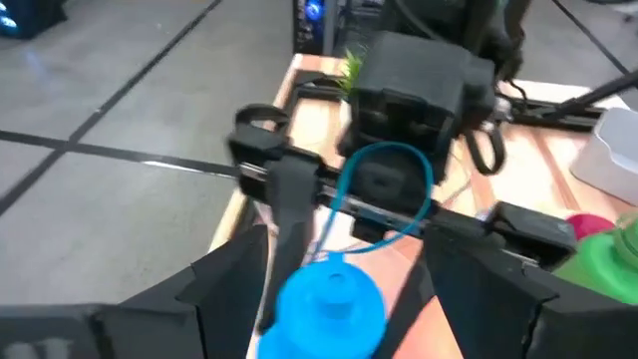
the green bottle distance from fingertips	31cm
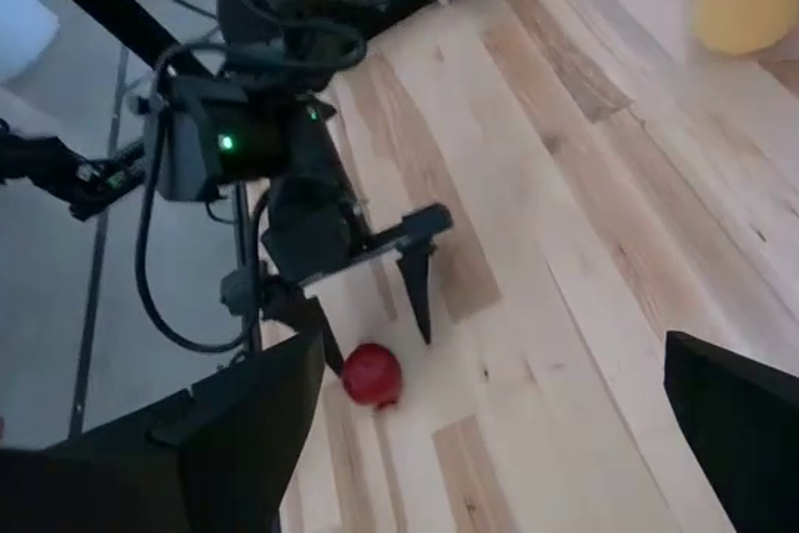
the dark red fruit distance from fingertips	27cm
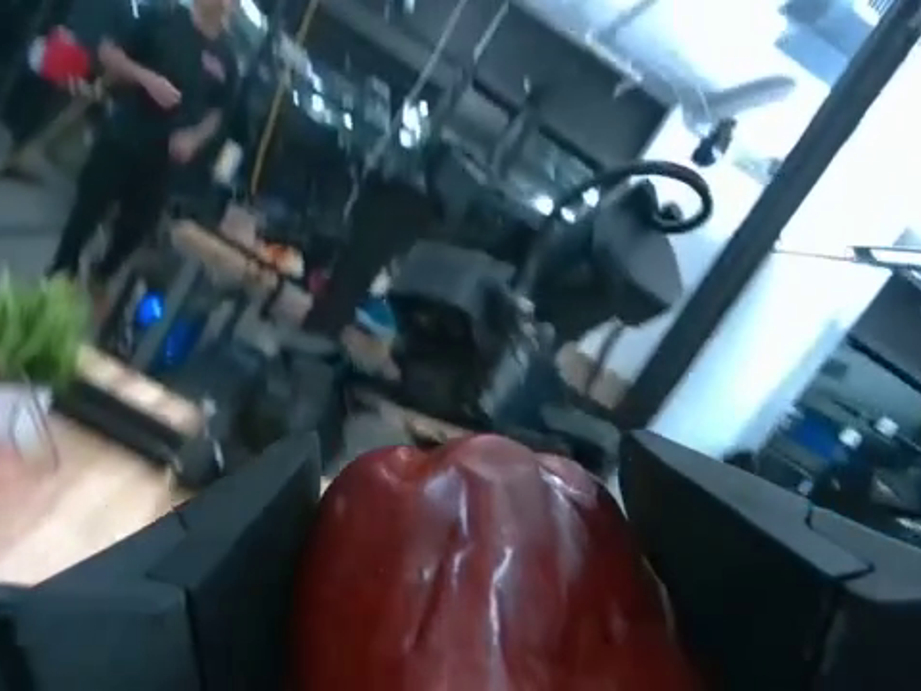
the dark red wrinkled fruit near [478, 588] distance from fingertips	4cm
